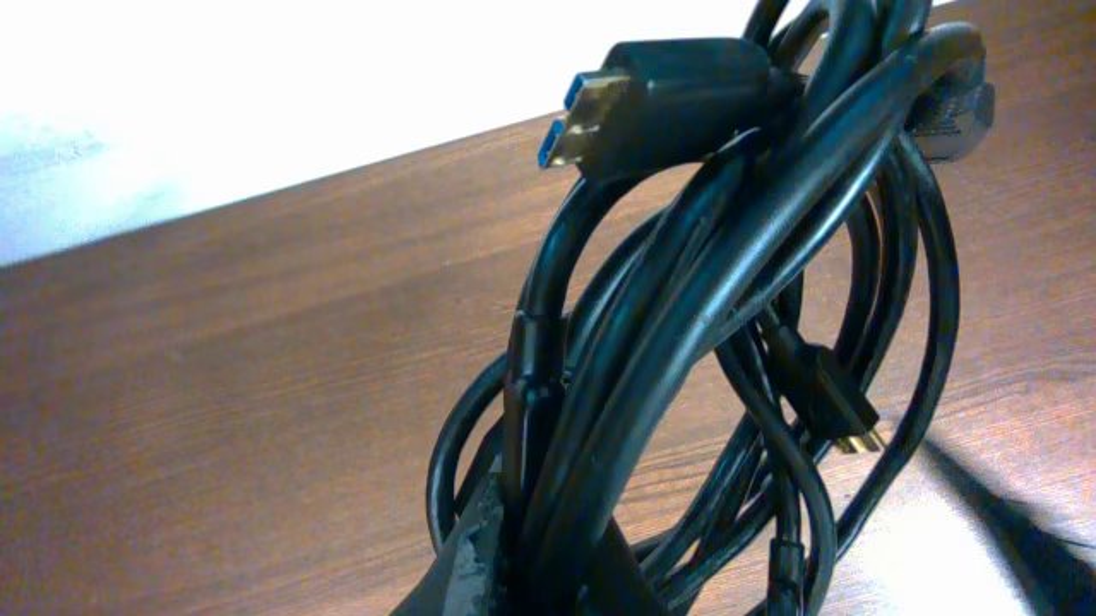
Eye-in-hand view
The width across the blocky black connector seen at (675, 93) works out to 0.6 inches.
